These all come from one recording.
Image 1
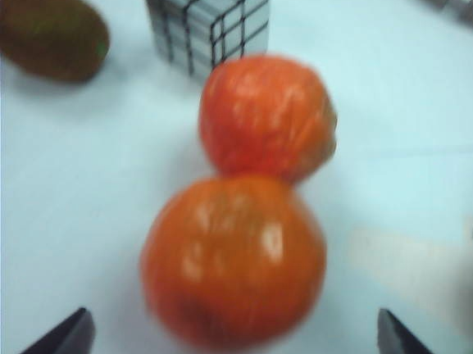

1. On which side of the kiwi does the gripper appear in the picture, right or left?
right
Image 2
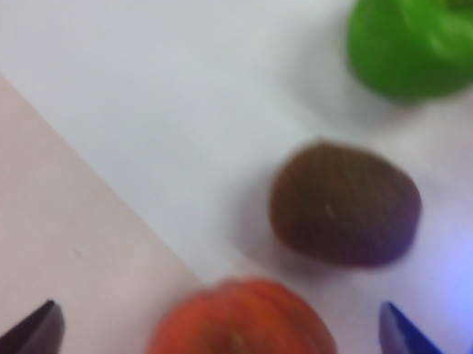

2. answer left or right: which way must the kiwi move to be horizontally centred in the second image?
left
